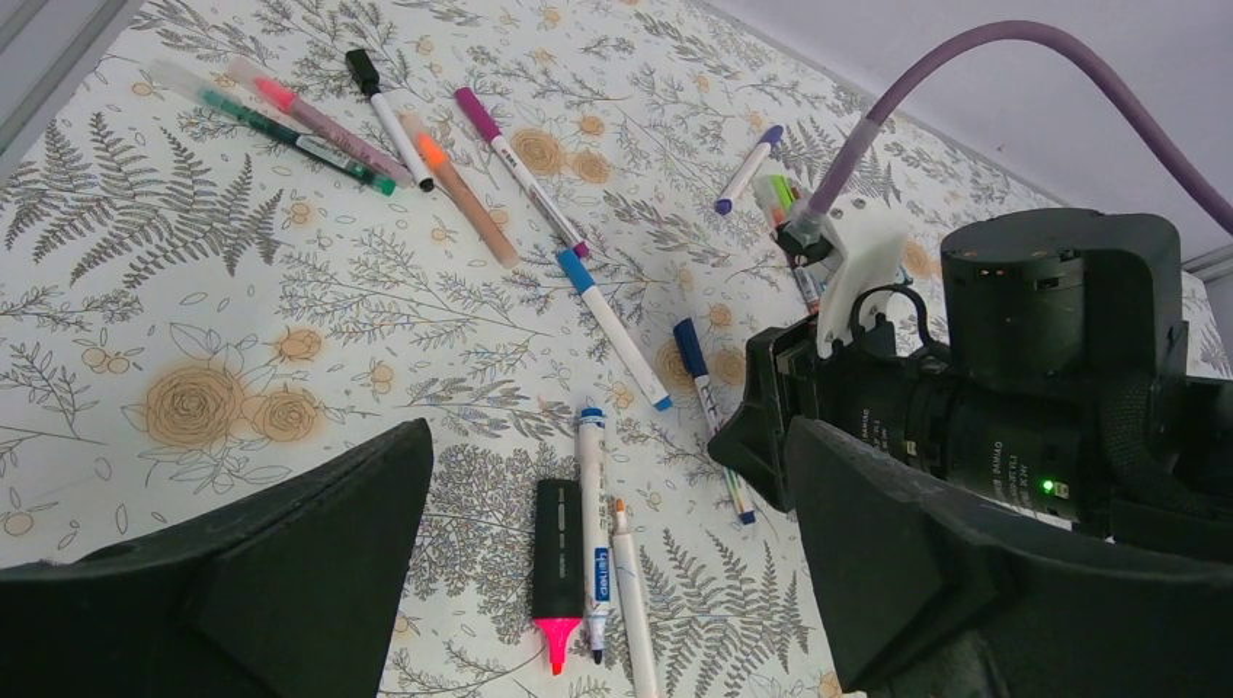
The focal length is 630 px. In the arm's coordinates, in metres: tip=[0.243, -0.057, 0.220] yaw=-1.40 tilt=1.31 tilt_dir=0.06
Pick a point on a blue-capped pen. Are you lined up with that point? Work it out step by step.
Blue-capped pen: pixel (687, 335)
Spot straight below the gripper: (454, 540)
Offset right in the picture ~ 0.138 m
Offset up in the picture ~ 0.142 m
Picture right, in the arm's axes = (cos(yaw), sin(yaw)) = (cos(-1.40), sin(-1.40)) = (0.170, -0.985)
Picture up, in the arm's axes = (-sin(yaw), cos(yaw)) = (0.985, 0.170)
Move = offset right * picture right + offset up * picture up = 0.138 * (0.170, -0.985) + 0.142 * (0.985, 0.170) = (0.163, -0.112) m
Goal = tip + move = (0.243, -0.057) + (0.163, -0.112) = (0.406, -0.169) m
Length of the move = sqrt(0.163**2 + (-0.112)**2) = 0.198 m
Lined up (within 0.02 m)? 0.198 >= 0.02, so no
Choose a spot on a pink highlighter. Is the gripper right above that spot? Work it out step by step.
Pink highlighter: pixel (246, 73)
Spot straight below the gripper: (454, 540)
Offset right in the picture ~ -0.155 m
Offset up in the picture ~ 0.264 m
Picture right, in the arm's axes = (cos(yaw), sin(yaw)) = (cos(-1.40), sin(-1.40)) = (0.170, -0.985)
Picture up, in the arm's axes = (-sin(yaw), cos(yaw)) = (0.985, 0.170)
Move = offset right * picture right + offset up * picture up = -0.155 * (0.170, -0.985) + 0.264 * (0.985, 0.170) = (0.234, 0.198) m
Goal = tip + move = (0.243, -0.057) + (0.234, 0.198) = (0.477, 0.141) m
Length of the move = sqrt(0.234**2 + 0.198**2) = 0.307 m
Lined up (within 0.02 m)? 0.307 >= 0.02, so no
